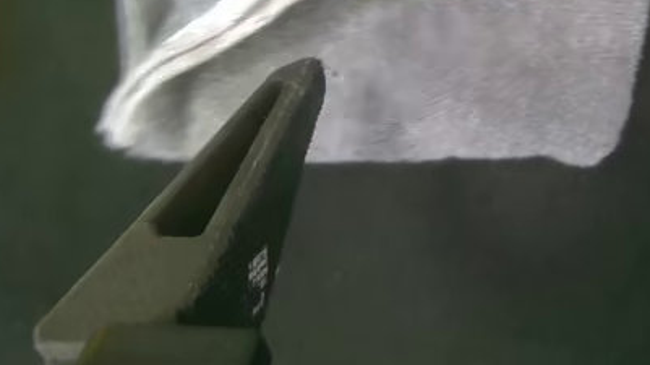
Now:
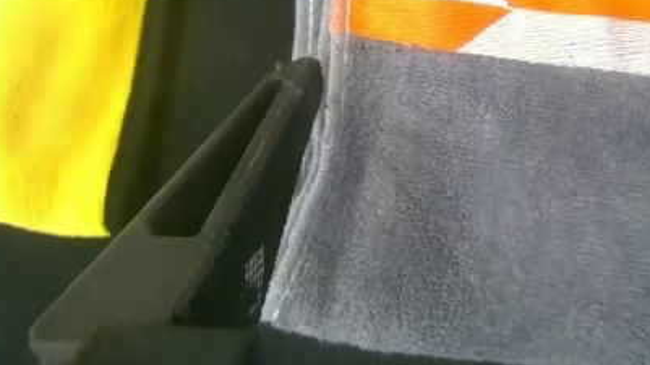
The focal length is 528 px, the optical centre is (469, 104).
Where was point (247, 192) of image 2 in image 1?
on the gripper
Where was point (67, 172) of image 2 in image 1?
out of view
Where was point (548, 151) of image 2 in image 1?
out of view
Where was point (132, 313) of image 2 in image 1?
on the gripper
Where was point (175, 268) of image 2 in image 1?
on the gripper
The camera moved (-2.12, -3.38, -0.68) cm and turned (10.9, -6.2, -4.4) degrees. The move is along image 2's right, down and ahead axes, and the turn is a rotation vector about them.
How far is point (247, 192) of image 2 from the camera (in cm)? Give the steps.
Match in image 1: it moves with the camera, so can't triangulate
Depth ≈ 8.6 cm
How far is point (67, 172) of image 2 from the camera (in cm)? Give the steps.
Match in image 1: out of view, so can't triangulate
Depth ≈ 21.2 cm
